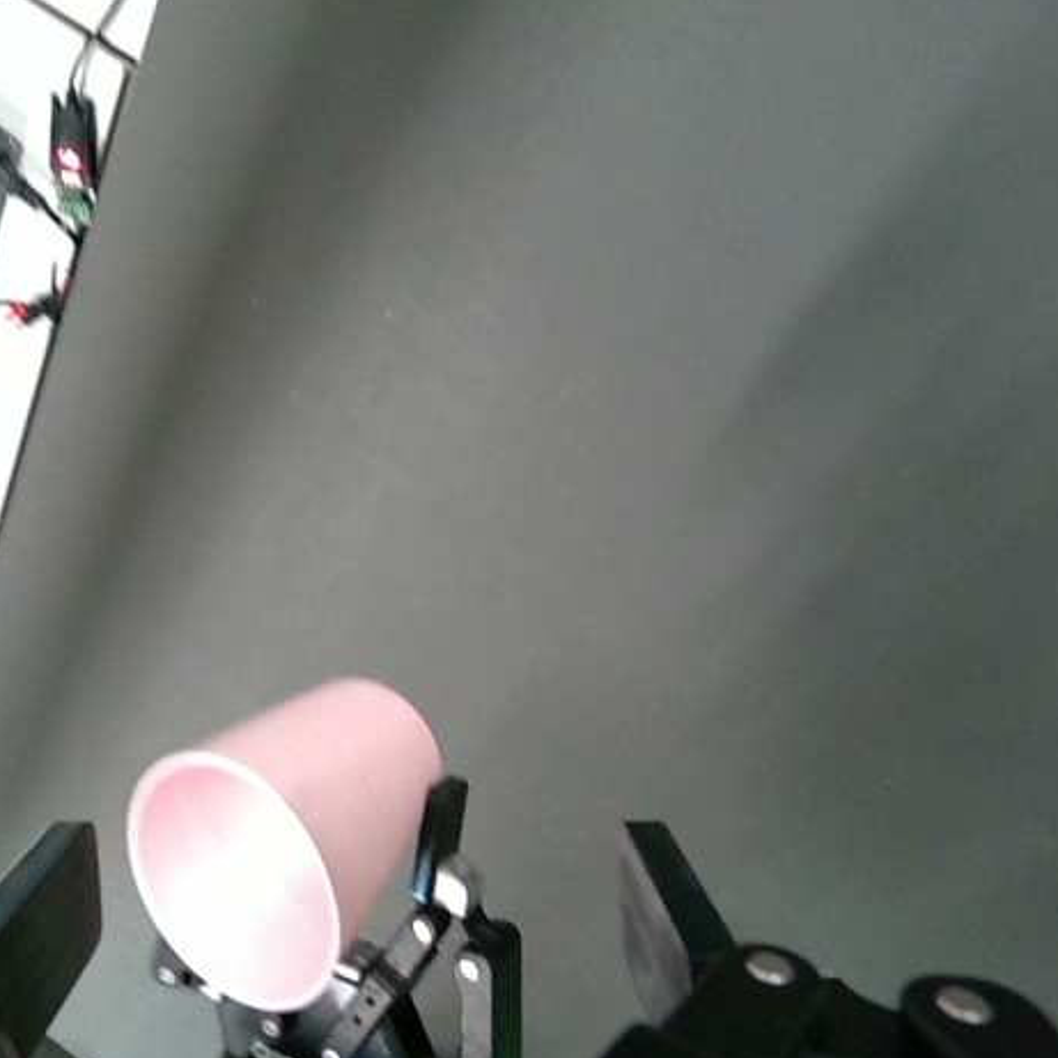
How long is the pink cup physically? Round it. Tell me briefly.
10 centimeters or so.
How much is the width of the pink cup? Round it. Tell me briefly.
7 centimeters wide.
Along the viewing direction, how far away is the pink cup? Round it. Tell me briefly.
The depth is 28 centimeters.
